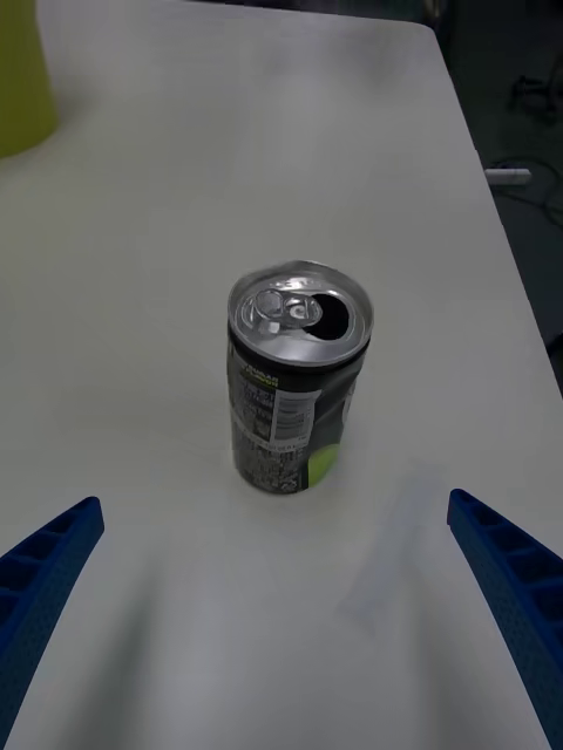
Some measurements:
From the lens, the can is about 6.0 inches away.
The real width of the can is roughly 1.9 inches.
